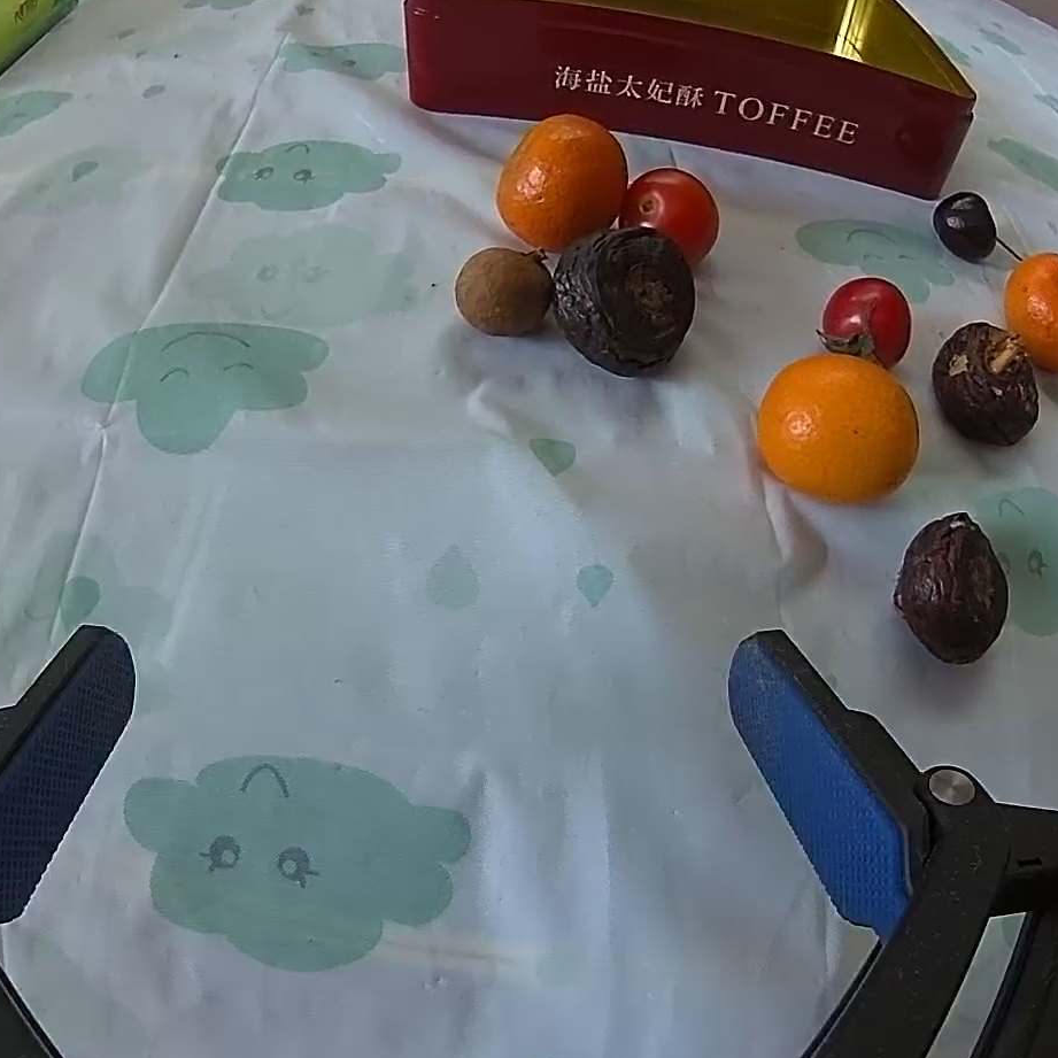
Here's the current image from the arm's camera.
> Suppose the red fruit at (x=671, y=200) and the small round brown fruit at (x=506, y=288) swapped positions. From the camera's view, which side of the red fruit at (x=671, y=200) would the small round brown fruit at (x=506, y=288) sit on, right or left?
right
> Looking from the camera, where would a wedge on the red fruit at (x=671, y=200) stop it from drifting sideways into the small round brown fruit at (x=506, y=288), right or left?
left
